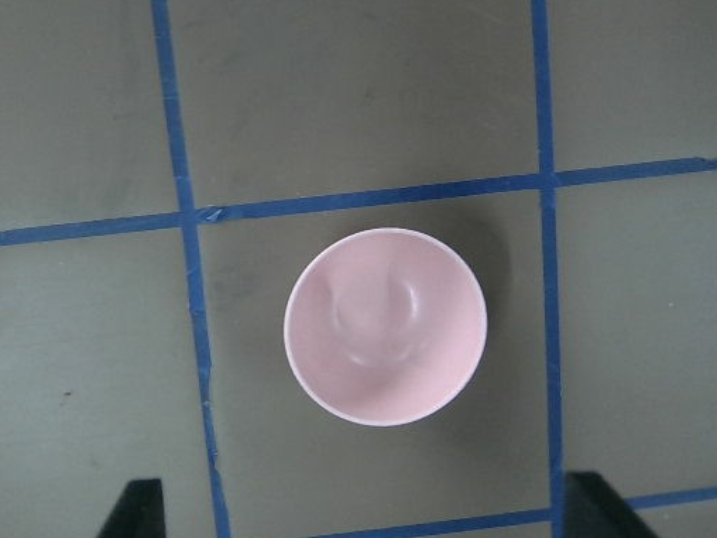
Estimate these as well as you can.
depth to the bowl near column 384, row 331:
0.430m
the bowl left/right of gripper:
right
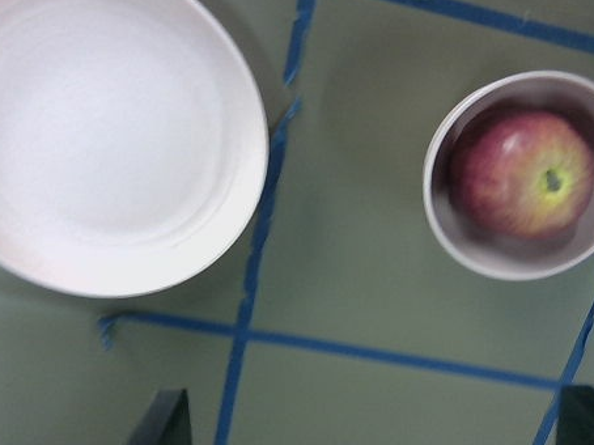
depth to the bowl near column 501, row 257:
0.361m
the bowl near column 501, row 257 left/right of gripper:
right
